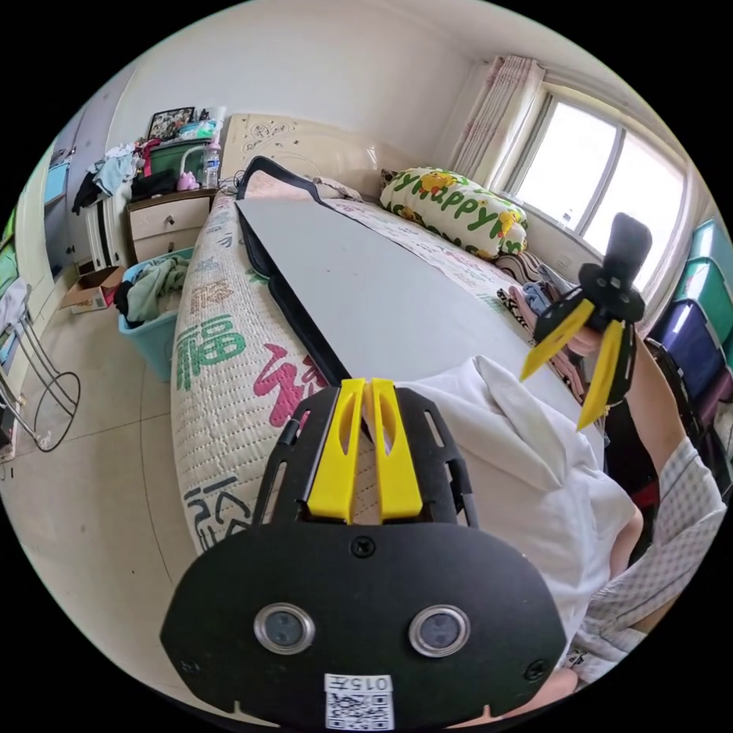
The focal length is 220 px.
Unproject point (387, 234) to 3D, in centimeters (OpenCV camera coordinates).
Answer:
(8.7, -55.0, 81.5)

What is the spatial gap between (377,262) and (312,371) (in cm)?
35.9

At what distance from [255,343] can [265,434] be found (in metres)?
0.11

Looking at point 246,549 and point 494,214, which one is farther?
point 494,214

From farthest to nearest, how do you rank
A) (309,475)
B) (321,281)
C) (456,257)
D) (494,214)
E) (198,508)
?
(494,214), (456,257), (321,281), (198,508), (309,475)

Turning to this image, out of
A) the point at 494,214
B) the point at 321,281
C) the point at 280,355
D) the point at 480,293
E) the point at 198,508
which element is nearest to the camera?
the point at 198,508

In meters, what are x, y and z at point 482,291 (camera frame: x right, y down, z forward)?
(0.369, -0.241, 0.620)

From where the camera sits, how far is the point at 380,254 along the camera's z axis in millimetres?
528

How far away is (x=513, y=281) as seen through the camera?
42.93 inches

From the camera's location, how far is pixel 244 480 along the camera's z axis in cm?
13.4

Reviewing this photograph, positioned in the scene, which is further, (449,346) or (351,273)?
(351,273)

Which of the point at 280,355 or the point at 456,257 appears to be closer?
the point at 280,355

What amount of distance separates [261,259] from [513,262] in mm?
1515

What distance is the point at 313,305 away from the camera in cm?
28.1

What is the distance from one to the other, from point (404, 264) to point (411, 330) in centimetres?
29.8

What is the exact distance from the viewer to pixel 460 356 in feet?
0.98

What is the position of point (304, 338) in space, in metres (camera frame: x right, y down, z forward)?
(-0.071, -0.032, 0.245)

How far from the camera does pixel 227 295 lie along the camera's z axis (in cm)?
28.4

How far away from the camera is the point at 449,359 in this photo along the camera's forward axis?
28.7cm

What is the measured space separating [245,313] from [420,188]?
5.210ft

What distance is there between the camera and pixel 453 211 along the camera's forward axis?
1143 mm

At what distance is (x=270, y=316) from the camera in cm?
27.1

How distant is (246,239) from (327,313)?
358 mm
